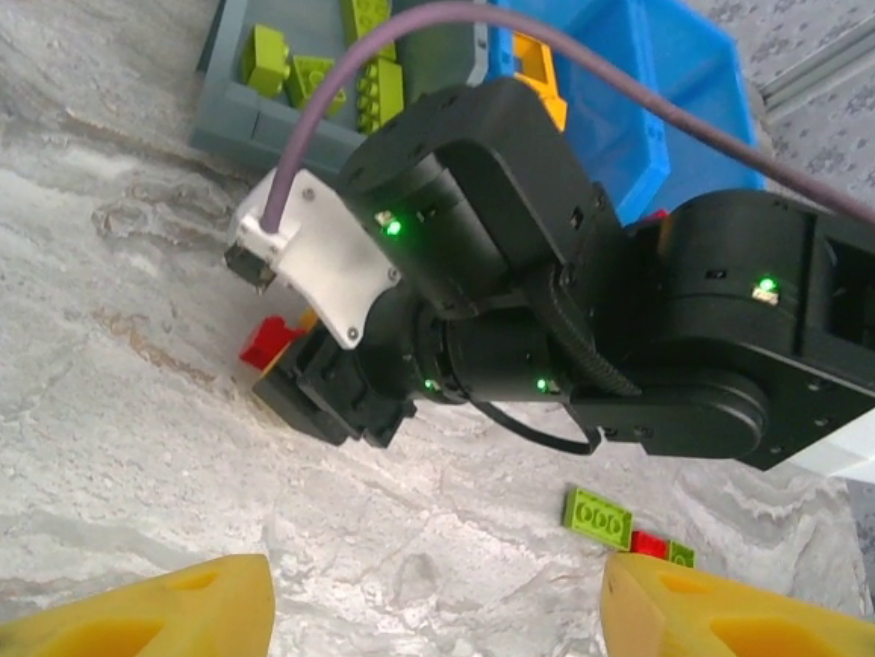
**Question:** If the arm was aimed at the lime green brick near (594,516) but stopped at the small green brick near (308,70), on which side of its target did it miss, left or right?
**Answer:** Left.

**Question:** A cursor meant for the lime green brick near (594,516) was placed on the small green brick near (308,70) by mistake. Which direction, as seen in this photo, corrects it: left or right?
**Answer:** Right.

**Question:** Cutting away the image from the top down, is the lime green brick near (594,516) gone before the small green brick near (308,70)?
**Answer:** No.

